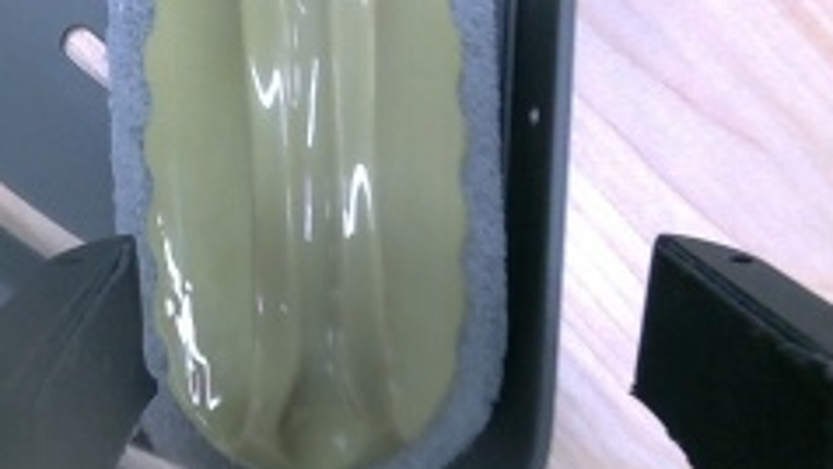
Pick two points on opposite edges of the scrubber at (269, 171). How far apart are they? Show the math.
True span ≈ 7.7 cm
Edges: (113, 177), (498, 163)
Span in the image = sqrt((498 - 113)^2 + (177 - 163)^2) = 385 px
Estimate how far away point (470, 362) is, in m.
0.155
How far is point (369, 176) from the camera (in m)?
0.139
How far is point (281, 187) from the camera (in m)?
0.137
